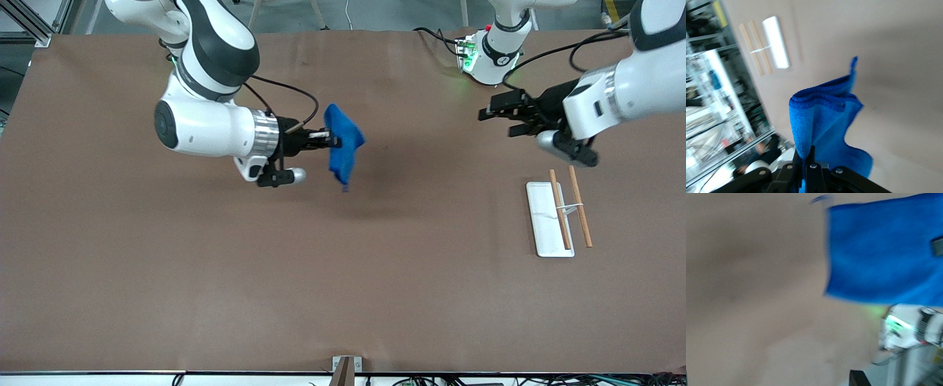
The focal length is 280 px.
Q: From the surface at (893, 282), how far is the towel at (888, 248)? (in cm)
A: about 5.3 centimeters
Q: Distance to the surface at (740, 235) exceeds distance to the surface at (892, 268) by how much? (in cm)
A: about 14.1 centimeters
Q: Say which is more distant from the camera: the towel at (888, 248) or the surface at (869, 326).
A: the surface at (869, 326)
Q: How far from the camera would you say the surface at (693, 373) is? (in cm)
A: about 61.0 centimeters
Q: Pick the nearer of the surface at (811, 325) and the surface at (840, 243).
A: the surface at (840, 243)
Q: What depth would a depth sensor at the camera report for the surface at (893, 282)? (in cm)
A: about 43.5 centimeters
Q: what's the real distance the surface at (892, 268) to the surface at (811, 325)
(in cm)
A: about 43.8 centimeters
